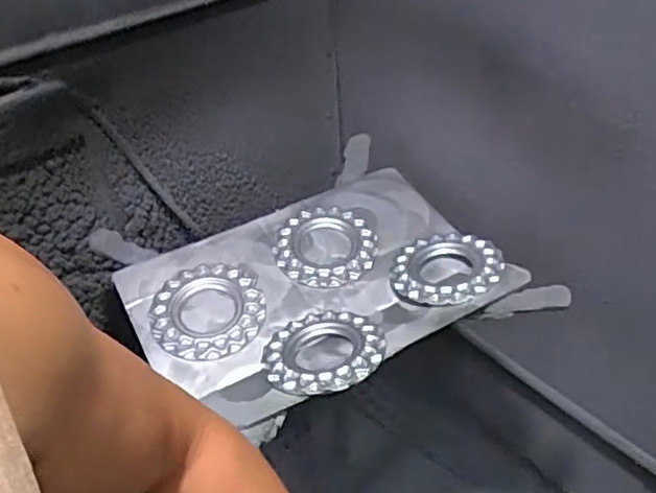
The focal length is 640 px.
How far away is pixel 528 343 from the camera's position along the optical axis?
132.7cm

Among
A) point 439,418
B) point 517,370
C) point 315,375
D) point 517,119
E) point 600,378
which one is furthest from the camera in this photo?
point 439,418

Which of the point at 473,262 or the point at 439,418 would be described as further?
the point at 439,418

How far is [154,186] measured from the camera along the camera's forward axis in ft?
4.025

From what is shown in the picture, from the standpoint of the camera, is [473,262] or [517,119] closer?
[473,262]

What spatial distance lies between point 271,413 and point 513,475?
2.890 feet

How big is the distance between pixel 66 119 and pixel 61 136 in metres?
0.028

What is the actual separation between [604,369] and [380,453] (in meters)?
0.573

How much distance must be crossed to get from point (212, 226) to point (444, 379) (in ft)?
2.106

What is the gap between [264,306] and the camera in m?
0.953

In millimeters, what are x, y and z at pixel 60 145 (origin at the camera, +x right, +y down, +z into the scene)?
(-434, -163, 1033)

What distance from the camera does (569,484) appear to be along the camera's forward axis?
139.1cm

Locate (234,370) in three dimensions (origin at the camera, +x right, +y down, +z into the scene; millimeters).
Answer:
(-129, 171, 882)

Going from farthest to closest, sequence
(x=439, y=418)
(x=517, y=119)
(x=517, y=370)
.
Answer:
1. (x=439, y=418)
2. (x=517, y=370)
3. (x=517, y=119)

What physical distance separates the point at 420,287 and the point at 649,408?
1.851 ft

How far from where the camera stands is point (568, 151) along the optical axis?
109.7 cm

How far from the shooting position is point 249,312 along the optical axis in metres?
0.940

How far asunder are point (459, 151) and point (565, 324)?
1.312ft

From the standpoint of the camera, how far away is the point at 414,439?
5.037 feet

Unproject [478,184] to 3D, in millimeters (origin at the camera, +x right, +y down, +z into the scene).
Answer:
(301, -124, 1272)

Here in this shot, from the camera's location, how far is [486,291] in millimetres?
903

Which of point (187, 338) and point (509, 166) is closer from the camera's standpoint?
point (187, 338)

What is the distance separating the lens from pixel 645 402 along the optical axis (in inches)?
46.17
